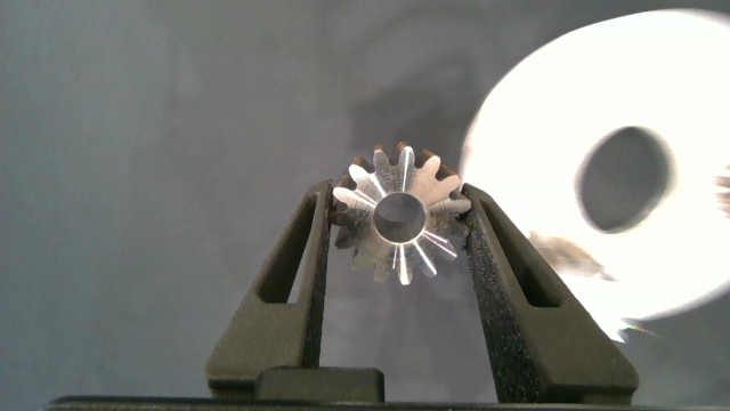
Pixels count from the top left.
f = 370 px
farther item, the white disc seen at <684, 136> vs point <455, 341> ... point <455, 341>
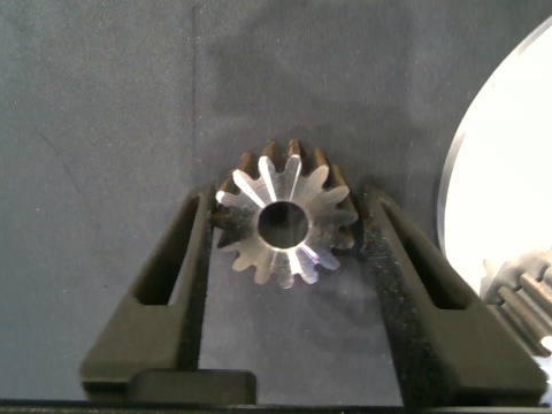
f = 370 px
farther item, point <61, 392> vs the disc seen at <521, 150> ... point <61, 392>
